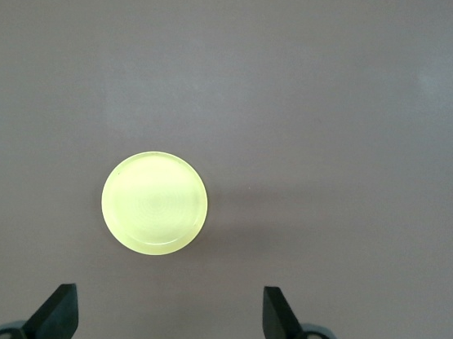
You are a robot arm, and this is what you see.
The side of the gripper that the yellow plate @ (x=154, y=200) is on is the left.
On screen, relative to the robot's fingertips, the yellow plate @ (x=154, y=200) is higher.
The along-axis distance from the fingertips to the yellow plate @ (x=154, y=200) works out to 403 millimetres.
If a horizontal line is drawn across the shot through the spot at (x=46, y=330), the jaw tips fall above it.
